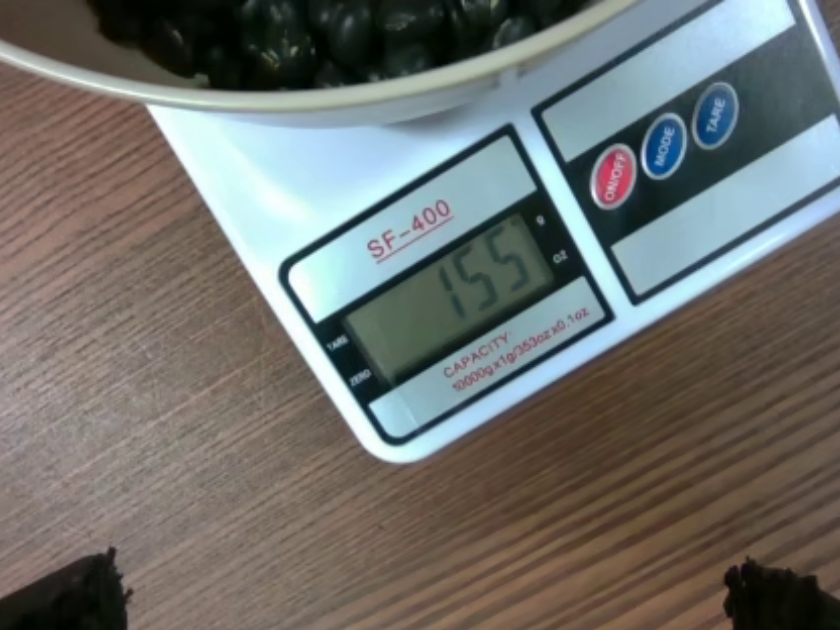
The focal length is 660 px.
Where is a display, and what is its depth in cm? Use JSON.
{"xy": [435, 309], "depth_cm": 16.5}
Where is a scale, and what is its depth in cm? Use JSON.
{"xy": [467, 241], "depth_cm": 16.2}
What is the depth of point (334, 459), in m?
0.19
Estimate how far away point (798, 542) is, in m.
0.19
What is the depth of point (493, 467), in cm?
18.9
